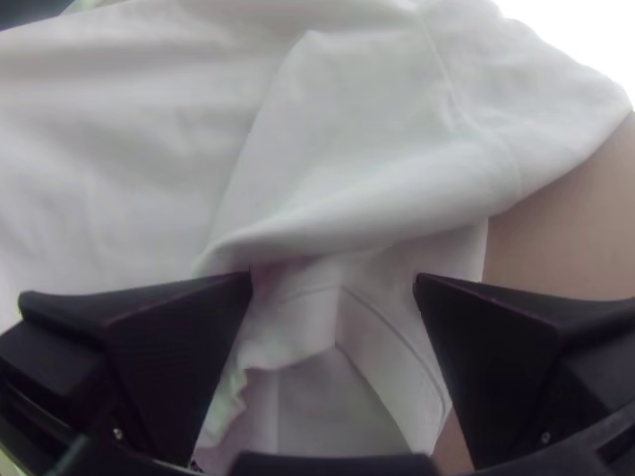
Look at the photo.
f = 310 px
**Question:** Please tell me the depth of pixel column 418, row 220 as seen from the camera. Report lengths in cm. Leave out the unit.
**Answer:** 10.9

**Question:** Give the depth of pixel column 469, row 89 relative to the camera. Report lengths in cm. Leave out the unit.
**Answer:** 13.3

**Question:** distance from pixel column 418, row 220 to pixel column 469, row 89? Report lengths in cm. Leave out the unit.
**Answer:** 8.5

**Question:** Is pixel column 528, row 62 or pixel column 491, row 187 the nearer one?
**Answer:** pixel column 491, row 187

**Question:** How far from the camera would you say pixel column 253, row 404 is? Report lengths in cm. Leave out the unit.
**Answer:** 11.5

